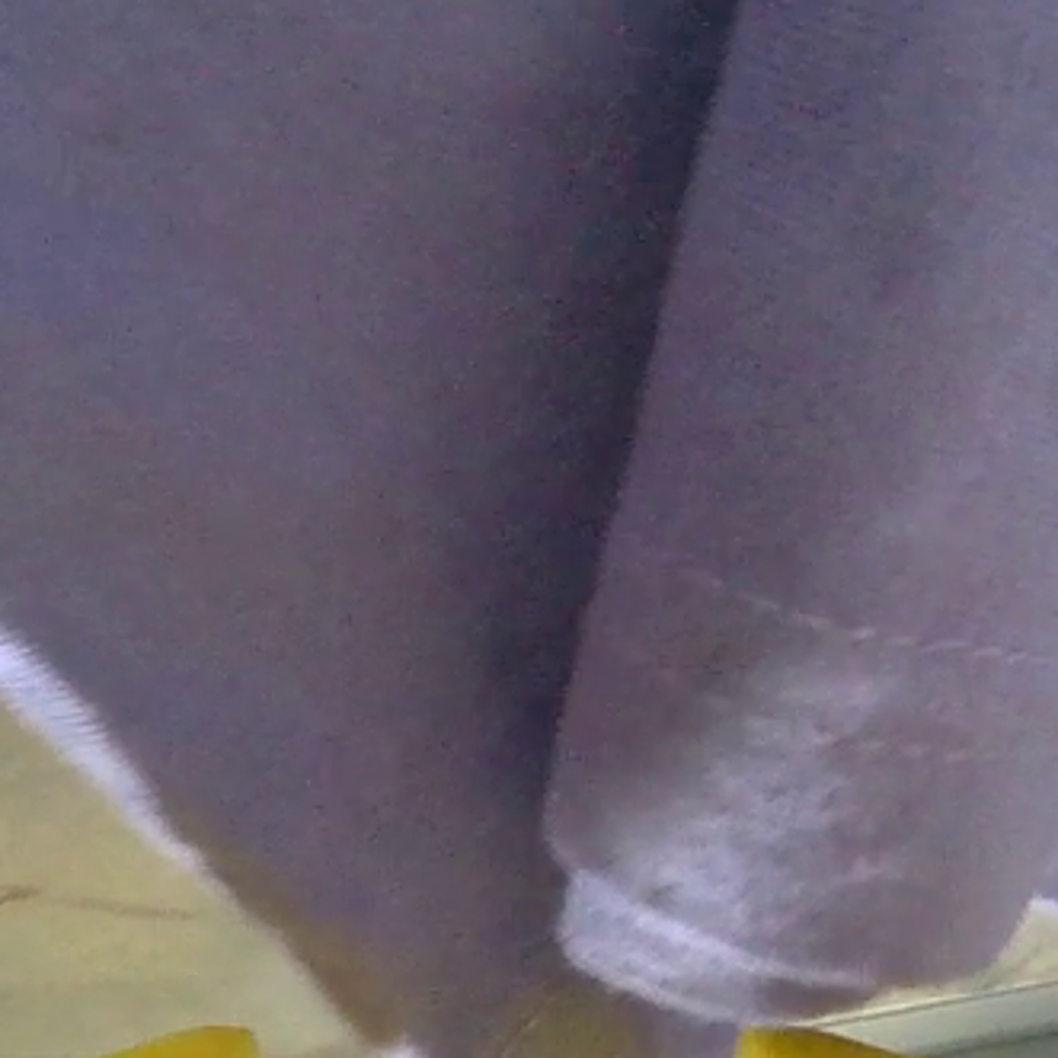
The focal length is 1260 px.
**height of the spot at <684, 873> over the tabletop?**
2.1 cm

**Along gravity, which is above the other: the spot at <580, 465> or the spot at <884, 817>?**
The spot at <884, 817>

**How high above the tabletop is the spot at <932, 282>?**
1.9 cm

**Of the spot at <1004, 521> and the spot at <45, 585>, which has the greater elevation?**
The spot at <1004, 521>

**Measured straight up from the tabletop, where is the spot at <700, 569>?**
1.6 cm

